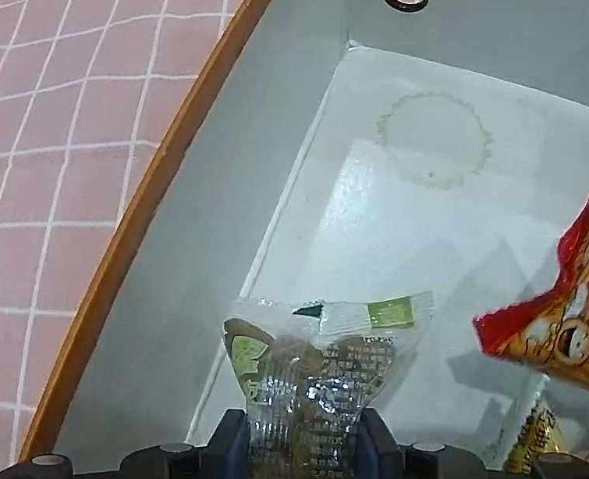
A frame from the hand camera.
The spot at 53,94 appears at a camera distance of 318 mm.
Of the two, the spot at 465,22 and the spot at 395,349, the one nearest the camera is the spot at 395,349.
Checking the spot at 248,176 against the spot at 73,280, the one with less depth is the spot at 248,176.
distance from the spot at 512,283 to the spot at 395,349 is roughly 112 mm
